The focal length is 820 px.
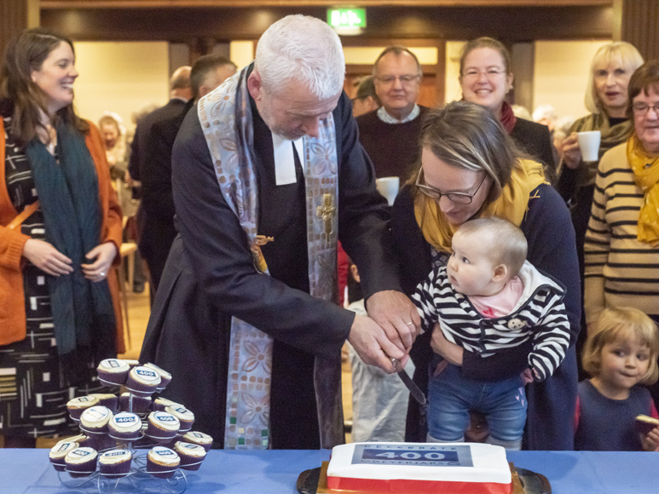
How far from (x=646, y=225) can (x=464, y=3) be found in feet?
25.7

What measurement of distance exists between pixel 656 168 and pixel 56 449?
229 centimetres

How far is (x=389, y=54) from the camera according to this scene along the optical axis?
12.8 ft

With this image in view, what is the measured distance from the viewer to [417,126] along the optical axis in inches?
149

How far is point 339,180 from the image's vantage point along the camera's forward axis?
209cm

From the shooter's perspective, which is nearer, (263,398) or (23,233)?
(263,398)

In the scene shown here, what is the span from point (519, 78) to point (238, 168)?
9.62m

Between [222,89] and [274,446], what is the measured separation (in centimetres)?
92

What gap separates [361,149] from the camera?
2.14m

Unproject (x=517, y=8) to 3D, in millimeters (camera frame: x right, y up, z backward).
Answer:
(2373, 3012, -10350)

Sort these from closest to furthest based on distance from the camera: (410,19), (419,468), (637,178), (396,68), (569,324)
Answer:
1. (419,468)
2. (569,324)
3. (637,178)
4. (396,68)
5. (410,19)

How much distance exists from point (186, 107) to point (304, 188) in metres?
2.17

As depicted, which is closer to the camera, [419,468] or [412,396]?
[419,468]

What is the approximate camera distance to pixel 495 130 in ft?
5.80

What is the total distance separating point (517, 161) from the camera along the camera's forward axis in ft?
5.99

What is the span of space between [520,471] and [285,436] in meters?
0.80

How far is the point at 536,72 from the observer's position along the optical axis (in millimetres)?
10967

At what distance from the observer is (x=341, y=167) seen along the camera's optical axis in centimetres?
209

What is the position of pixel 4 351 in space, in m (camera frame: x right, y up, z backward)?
(-1.20, -0.39, -3.04)

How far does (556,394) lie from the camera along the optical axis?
6.24 feet

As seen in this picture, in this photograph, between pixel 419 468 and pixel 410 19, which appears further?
pixel 410 19

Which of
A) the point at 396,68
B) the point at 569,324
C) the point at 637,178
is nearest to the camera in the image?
the point at 569,324

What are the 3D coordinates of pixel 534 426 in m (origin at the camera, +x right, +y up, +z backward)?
(0.48, -0.42, -1.92)
